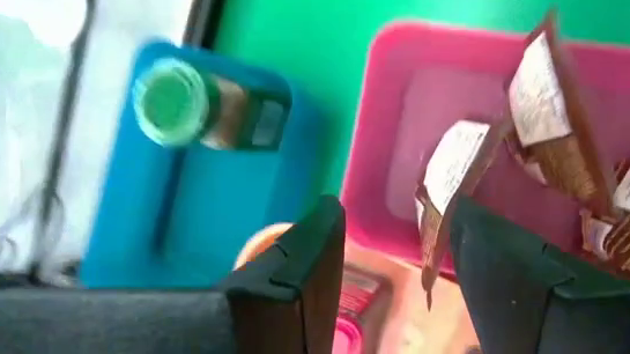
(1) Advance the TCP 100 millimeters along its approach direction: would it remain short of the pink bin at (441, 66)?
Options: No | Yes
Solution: Yes
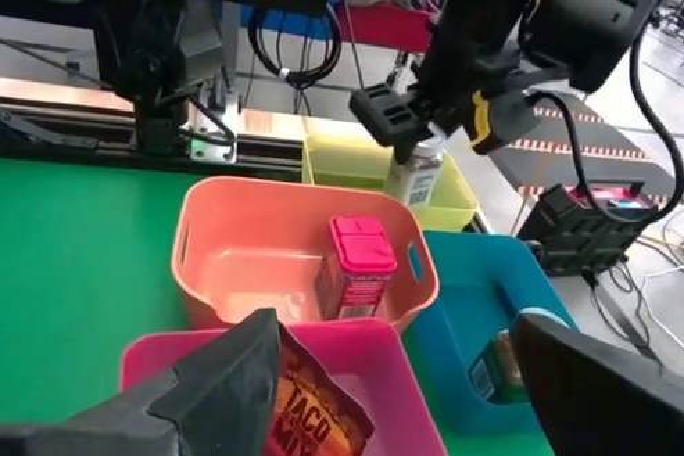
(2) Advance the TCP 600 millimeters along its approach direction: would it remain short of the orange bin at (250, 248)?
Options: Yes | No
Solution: No
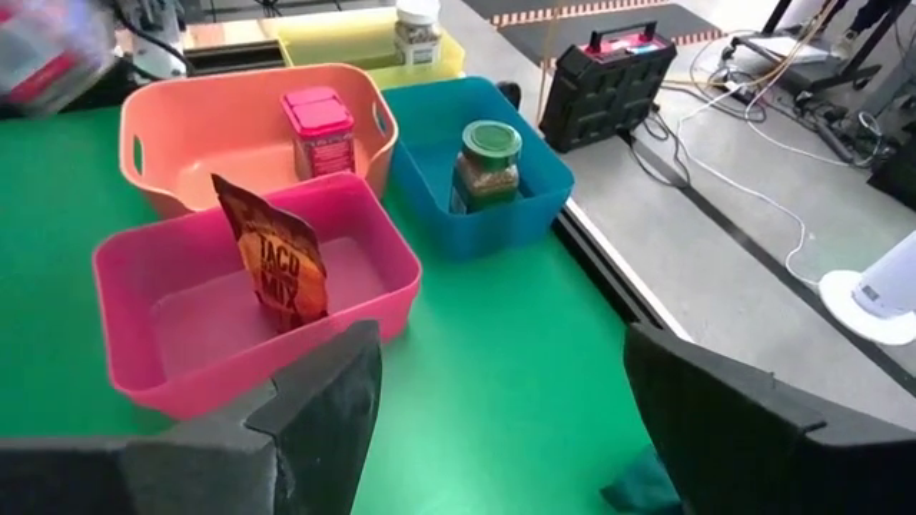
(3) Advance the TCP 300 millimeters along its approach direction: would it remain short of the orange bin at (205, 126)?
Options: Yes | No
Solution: Yes
